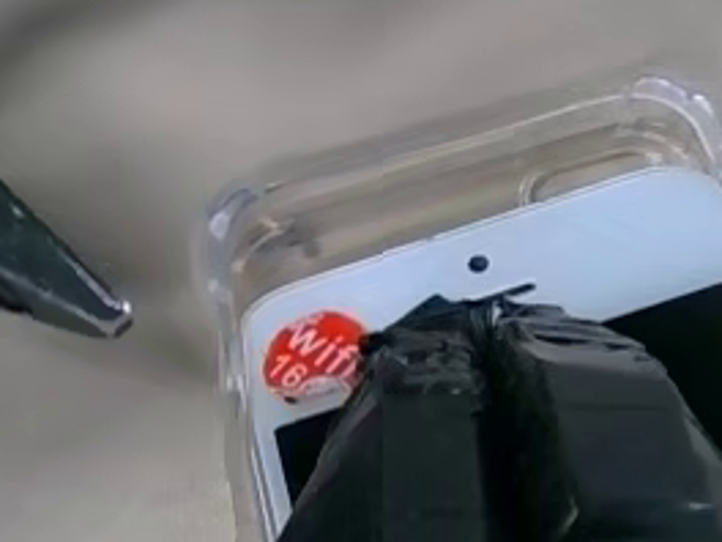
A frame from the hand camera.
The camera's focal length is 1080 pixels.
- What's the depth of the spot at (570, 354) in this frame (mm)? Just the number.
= 80
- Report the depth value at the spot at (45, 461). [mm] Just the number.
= 106
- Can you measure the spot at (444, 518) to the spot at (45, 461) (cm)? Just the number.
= 6
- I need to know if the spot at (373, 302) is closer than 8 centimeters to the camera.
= No
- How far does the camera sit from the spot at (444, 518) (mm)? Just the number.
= 62
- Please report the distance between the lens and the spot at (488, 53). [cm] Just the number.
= 12
